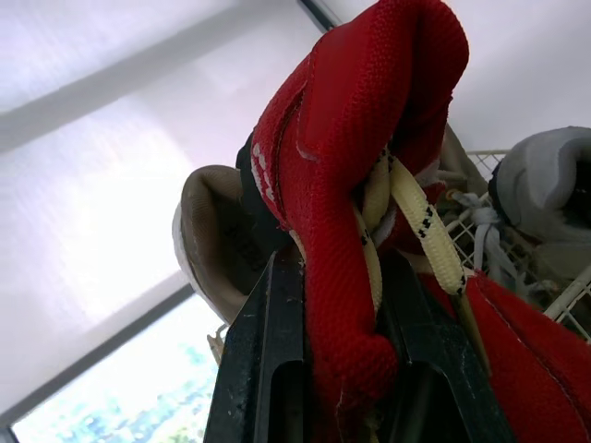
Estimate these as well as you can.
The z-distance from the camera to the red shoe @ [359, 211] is 0.07 m.
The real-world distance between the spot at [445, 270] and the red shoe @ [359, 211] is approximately 0.02 m.
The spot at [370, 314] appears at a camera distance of 0.06 m.
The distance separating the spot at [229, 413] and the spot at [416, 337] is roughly 0.03 m.
